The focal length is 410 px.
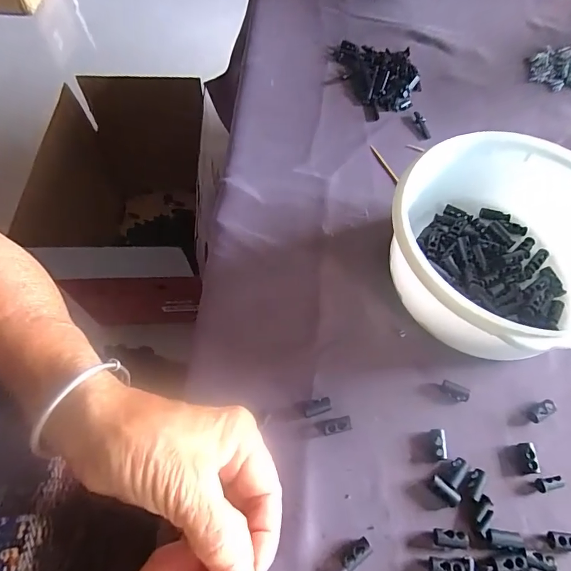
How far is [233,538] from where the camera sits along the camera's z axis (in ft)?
0.60

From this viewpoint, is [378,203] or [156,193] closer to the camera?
[378,203]

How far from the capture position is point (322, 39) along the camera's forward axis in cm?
46.1

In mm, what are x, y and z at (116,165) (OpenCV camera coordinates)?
(-363, -261, 905)

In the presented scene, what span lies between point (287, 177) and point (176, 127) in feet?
1.86

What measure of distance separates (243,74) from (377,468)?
391mm

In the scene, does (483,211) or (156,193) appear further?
(156,193)

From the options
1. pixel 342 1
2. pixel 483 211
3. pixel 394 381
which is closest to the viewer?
pixel 394 381

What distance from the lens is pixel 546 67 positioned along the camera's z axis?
16.72 inches

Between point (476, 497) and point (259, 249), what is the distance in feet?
0.74

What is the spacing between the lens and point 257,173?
1.194 ft

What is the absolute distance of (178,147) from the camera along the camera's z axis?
34.56 inches

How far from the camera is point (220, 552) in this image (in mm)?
177

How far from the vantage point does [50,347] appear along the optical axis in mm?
234

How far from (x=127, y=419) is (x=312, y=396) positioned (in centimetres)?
12.3

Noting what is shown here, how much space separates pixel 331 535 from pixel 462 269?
0.20 metres

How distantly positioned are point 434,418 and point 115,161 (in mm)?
856

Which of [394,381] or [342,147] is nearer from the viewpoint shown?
[394,381]

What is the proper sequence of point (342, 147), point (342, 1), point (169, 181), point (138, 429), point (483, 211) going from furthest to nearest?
point (169, 181)
point (342, 1)
point (342, 147)
point (483, 211)
point (138, 429)

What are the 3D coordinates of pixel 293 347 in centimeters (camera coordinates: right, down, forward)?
(0.7, 4.4, 29.6)

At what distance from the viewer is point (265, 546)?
0.20 m

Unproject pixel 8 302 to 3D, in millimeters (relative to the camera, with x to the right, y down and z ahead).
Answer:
(-165, 10, 257)

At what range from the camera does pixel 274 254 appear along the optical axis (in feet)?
1.09
